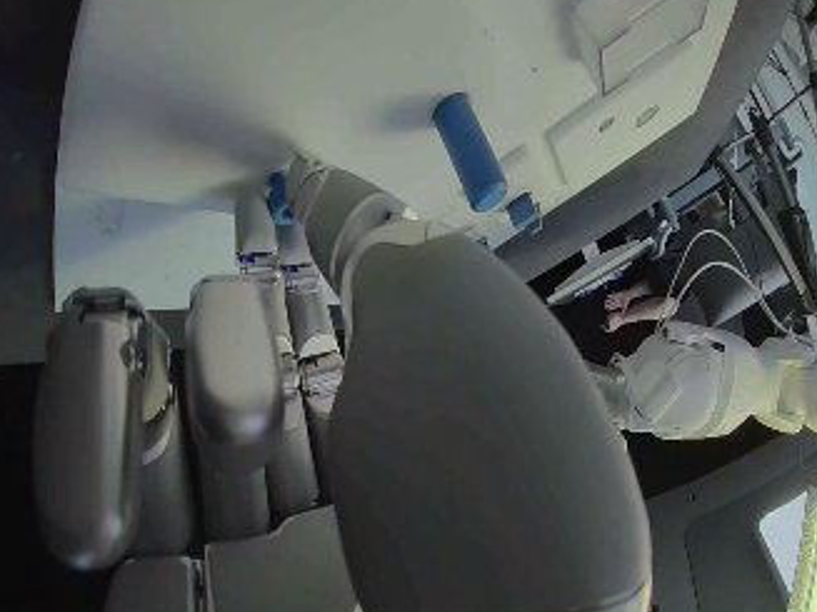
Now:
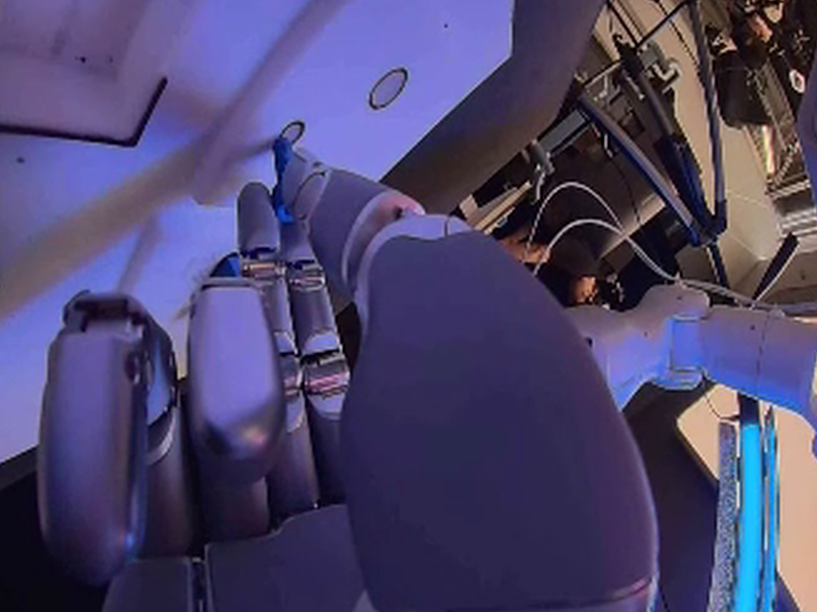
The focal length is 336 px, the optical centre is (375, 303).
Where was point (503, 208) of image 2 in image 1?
[620, 261]
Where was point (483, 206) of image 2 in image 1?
[603, 253]
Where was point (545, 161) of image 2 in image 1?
[672, 218]
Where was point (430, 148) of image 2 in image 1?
[625, 171]
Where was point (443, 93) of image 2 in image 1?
[655, 131]
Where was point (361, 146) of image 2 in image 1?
[612, 150]
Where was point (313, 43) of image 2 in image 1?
[640, 84]
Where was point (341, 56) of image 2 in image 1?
[643, 94]
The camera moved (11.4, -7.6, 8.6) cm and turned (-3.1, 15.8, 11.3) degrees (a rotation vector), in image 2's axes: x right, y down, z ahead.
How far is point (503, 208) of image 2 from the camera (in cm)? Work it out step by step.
Same point in image 1: (620, 261)
Lens distortion: too large to triangulate
Estimated depth ≈ 150.0 cm
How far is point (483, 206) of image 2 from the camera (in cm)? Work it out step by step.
Same point in image 1: (603, 253)
Lens distortion: too large to triangulate
Estimated depth ≈ 158.1 cm
